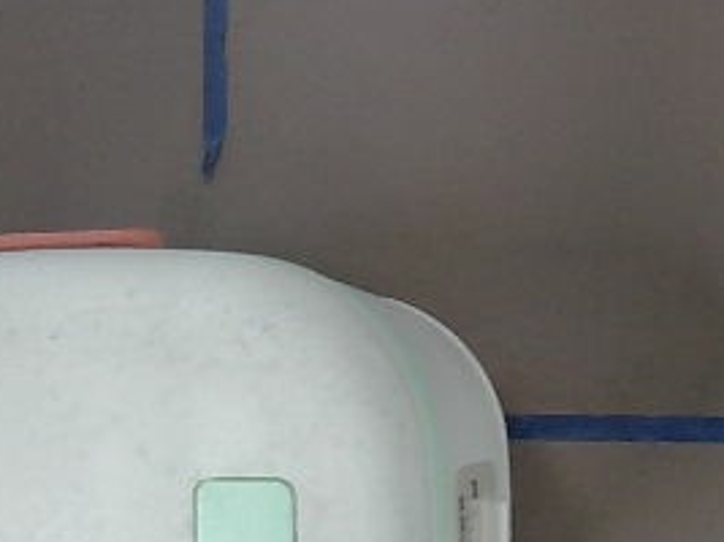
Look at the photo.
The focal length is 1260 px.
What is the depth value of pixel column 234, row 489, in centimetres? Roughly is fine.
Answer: Its depth is about 31 centimetres.
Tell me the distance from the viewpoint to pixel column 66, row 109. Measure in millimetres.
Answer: Somewhere near 556 millimetres.
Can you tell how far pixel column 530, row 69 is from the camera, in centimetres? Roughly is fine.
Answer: About 50 centimetres from the camera.
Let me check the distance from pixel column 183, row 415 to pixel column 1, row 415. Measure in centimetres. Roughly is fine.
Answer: 5 centimetres
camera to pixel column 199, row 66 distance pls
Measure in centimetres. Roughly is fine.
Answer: Depth: 54 centimetres.
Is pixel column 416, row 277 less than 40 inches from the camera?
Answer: Yes
